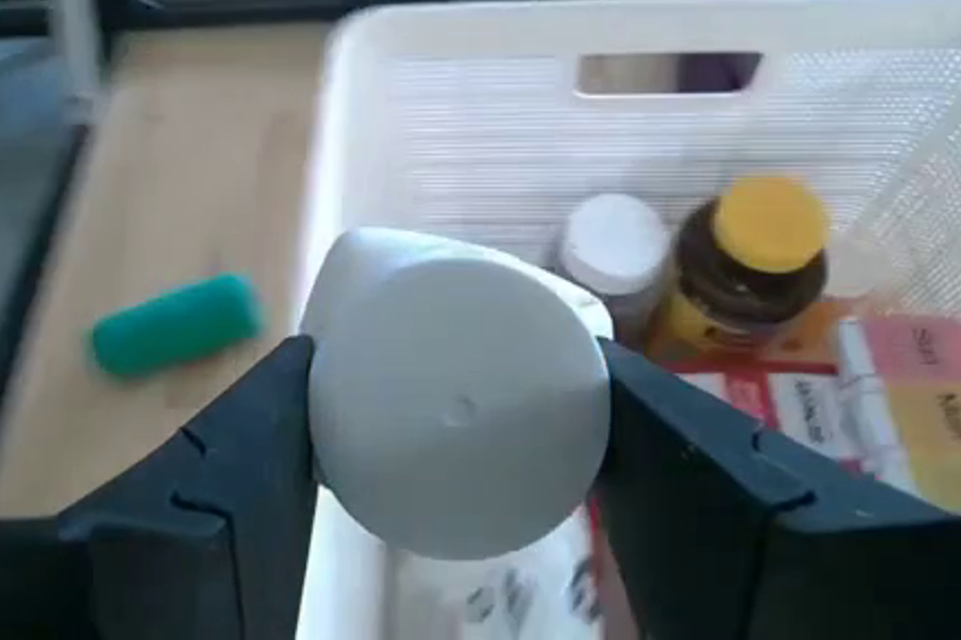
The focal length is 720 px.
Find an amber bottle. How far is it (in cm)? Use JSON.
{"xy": [751, 258], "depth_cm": 33.7}
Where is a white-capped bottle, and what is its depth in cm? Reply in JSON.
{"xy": [613, 241], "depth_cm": 36.5}
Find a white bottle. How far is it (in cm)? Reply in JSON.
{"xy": [458, 394], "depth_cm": 8.7}
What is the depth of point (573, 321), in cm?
8.8
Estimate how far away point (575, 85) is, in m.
0.347
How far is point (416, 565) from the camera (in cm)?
34.0
